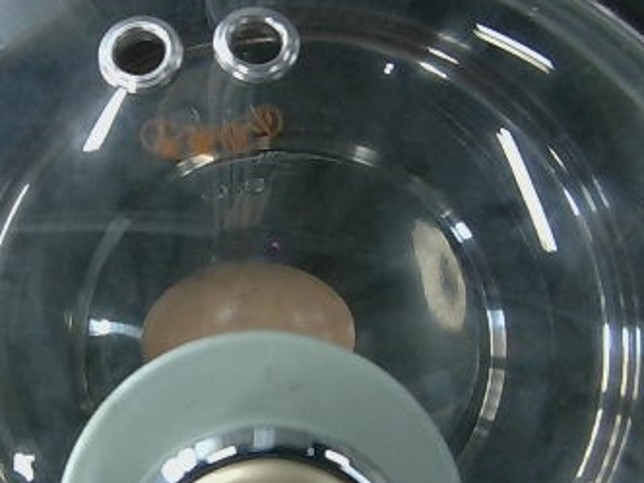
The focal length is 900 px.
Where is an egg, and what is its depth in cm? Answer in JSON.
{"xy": [227, 295], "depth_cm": 23.8}
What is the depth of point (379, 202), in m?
0.23
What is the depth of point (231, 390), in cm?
14.4
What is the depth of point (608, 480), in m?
0.22
